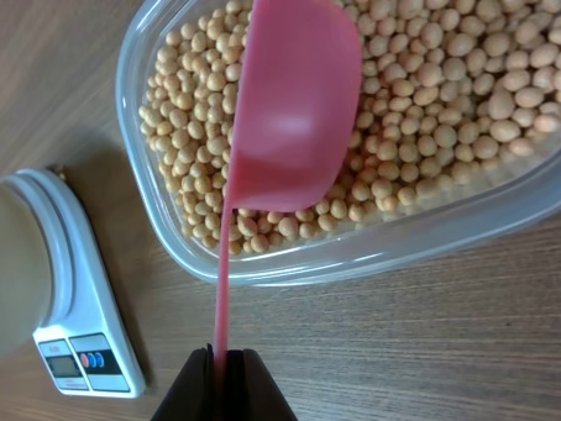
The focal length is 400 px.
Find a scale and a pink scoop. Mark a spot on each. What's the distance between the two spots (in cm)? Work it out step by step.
Scale: pixel (83, 341), depth ≈ 34.9 cm
Pink scoop: pixel (302, 57), depth ≈ 10.5 cm
Difference in the image plane ≈ 20.6 cm
Depth difference = 34.9 - 10.5 = 24.4 cm
Total distance = sqrt(difference in the image plane^2 + depth difference^2) = sqrt(20.6^2 + 24.4^2) = 31.9 cm
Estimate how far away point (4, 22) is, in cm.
38.2
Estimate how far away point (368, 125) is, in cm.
13.8
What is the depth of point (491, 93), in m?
0.123
